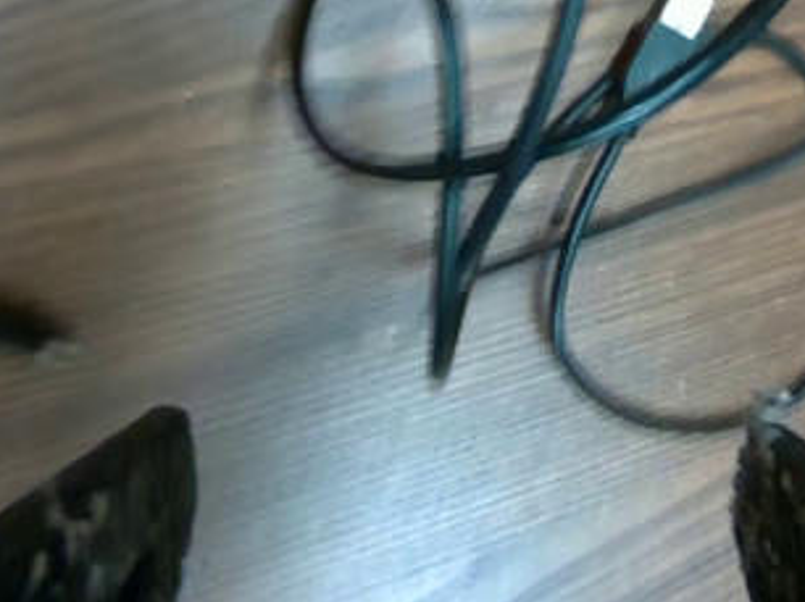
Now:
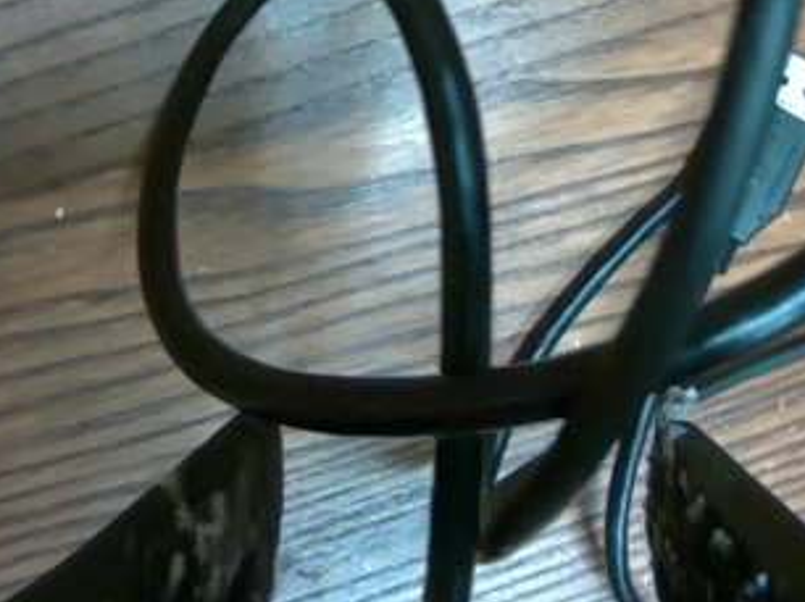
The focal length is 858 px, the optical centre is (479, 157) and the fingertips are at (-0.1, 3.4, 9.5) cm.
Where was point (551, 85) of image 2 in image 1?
[519, 7]
